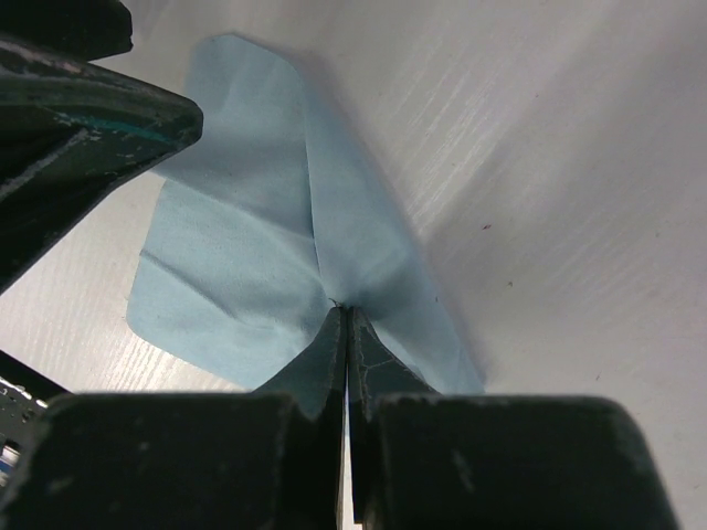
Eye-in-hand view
distance camera to the light blue cloth at (238, 248): 0.15 meters
nearest to cam (point (117, 210)|point (581, 148)): point (581, 148)
distance from camera to point (182, 120): 0.11 meters
